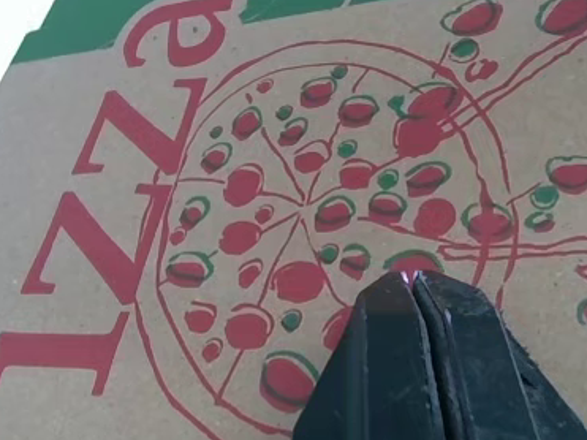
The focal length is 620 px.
- Depth estimate for point x=317, y=97, please. Give it in centimeters. A rough figure will do. Number only.
= 14
- Say whether point x=518, y=222 is located less than 5 centimeters from the camera that shot this. True or false?
= false
- What is the depth value of point x=353, y=128 in centimeters? A rough figure will do. Number only.
= 13
- What's the camera depth reading for point x=481, y=258 in centimeters? A rough figure will do. Number only.
= 10
- Compute the depth of point x=189, y=412 in camera coordinates. Give it in centimeters. A rough figure will do. Number only.
= 11
